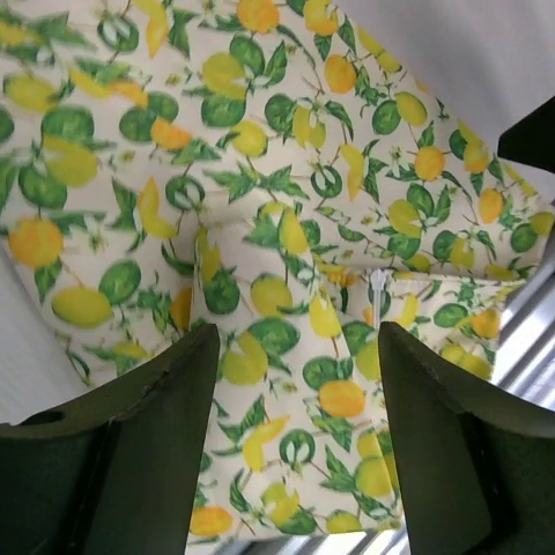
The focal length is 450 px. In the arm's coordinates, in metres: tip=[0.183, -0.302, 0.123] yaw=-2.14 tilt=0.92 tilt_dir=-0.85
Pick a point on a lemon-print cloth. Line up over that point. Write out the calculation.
Lemon-print cloth: at (112, 127)
Spot straight below the gripper: (253, 313)
Offset right in the image ≈ -0.061 m
Offset up in the image ≈ 0.089 m
Image right, in the arm's axes = (cos(yaw), sin(yaw)) = (cos(-2.14), sin(-2.14)) = (-0.539, -0.842)
Image up, in the arm's axes = (-sin(yaw), cos(yaw)) = (0.842, -0.539)
Move = offset right · image right + offset up · image up = -0.061 · (-0.539, -0.842) + 0.089 · (0.842, -0.539) = (0.108, 0.003) m
Goal = tip + move = (0.183, -0.302) + (0.108, 0.003) = (0.291, -0.299) m
Distance to move = √(0.108² + 0.003²) = 0.108 m
Lined up before the move (within 0.02 m)? 0.108 ≥ 0.02, so no
